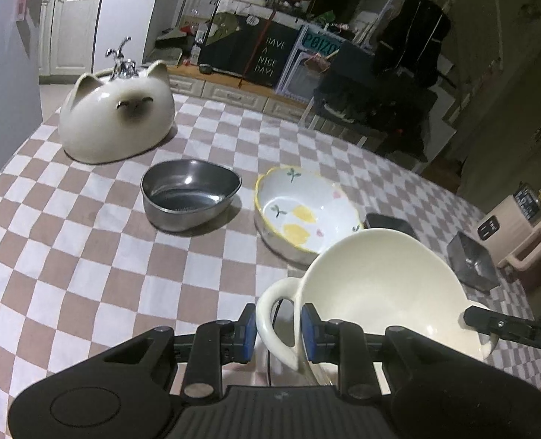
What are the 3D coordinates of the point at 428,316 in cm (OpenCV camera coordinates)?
(14.2, 8.5, 21.0)

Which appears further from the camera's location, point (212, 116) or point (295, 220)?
point (212, 116)

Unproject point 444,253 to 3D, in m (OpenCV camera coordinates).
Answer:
(0.358, 0.063, 0.489)

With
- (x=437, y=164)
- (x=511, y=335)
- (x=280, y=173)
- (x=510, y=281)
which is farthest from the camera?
(x=437, y=164)

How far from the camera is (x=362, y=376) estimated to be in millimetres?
62

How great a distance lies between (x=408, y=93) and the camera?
1762 mm

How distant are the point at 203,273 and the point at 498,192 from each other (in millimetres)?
2926

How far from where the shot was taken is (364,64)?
1.629m

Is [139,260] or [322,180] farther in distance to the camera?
[322,180]

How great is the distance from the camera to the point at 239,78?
1.916 meters

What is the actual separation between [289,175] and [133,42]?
1970 millimetres

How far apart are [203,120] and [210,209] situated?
0.255 m

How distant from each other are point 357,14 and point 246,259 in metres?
2.274

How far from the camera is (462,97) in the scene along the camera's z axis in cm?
181.6

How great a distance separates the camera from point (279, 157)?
0.479 m

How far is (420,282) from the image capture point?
216 mm

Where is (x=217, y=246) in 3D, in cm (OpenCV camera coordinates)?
(-6.1, 3.0, 31.5)

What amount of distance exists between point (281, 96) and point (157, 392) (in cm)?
215.6

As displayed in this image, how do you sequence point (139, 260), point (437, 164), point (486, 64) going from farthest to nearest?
point (437, 164) → point (486, 64) → point (139, 260)

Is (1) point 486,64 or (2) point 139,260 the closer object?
(2) point 139,260

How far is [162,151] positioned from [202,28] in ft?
6.320

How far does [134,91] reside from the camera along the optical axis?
302 mm

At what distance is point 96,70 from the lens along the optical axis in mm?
1645
